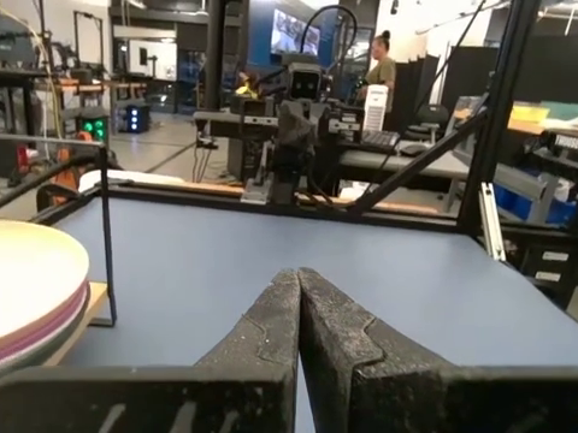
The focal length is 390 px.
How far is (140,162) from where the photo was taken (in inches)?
141.48

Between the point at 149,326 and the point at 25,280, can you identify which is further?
the point at 149,326

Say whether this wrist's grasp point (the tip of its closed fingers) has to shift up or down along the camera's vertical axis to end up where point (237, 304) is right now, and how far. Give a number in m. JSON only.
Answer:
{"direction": "down", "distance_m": 0.080}

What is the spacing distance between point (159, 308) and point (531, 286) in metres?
0.499

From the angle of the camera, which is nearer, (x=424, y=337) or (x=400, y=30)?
(x=424, y=337)

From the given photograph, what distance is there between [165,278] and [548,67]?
11.990ft

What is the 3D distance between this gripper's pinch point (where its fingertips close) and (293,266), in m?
0.436

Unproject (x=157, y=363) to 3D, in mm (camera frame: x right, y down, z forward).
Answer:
(-115, 128, 331)

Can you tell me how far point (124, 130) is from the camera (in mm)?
4778

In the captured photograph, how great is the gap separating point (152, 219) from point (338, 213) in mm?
345

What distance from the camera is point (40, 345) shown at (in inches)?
9.01

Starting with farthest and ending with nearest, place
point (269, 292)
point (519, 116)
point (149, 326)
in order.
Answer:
point (519, 116), point (149, 326), point (269, 292)

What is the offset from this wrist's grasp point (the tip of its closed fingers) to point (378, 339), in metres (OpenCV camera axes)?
(0.011, 0.000, -0.044)

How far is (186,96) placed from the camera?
16.483 ft

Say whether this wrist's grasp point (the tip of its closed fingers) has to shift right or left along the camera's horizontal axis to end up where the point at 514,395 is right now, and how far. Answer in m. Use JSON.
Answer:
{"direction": "right", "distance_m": 0.017}

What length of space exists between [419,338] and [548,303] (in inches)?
8.87

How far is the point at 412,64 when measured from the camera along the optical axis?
4304 mm

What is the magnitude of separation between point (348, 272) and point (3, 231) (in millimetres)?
404

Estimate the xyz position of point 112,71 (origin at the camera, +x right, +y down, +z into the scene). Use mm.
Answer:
(-2207, -1812, 4738)

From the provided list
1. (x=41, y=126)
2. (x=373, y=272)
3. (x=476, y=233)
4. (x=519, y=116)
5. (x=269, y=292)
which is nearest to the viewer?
(x=269, y=292)

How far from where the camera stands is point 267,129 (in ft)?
1.936

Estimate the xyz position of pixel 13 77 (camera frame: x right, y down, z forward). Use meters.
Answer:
(-2.648, -1.339, 3.575)

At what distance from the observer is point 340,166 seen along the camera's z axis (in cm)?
107.9

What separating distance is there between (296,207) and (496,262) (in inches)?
13.77

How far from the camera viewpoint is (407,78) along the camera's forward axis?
170.91 inches

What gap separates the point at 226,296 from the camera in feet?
1.477

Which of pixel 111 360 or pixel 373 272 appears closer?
pixel 111 360
